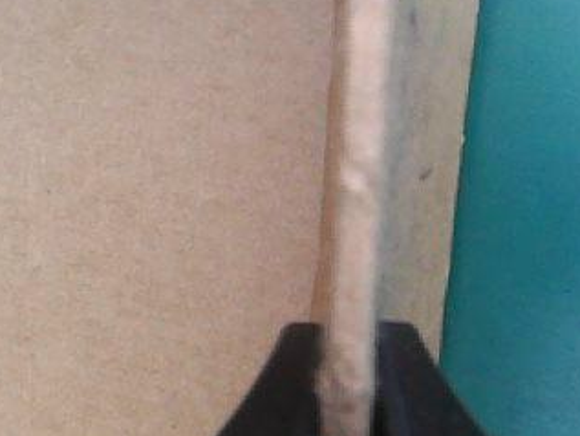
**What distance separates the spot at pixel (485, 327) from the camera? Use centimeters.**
Around 18.5cm

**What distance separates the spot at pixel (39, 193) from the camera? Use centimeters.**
Around 20.5cm

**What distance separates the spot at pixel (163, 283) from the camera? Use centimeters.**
Around 19.9cm

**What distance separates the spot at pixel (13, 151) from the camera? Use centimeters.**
Around 20.4cm

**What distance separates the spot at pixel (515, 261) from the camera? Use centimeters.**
Around 18.0cm

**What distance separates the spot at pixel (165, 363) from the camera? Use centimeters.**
Around 20.3cm

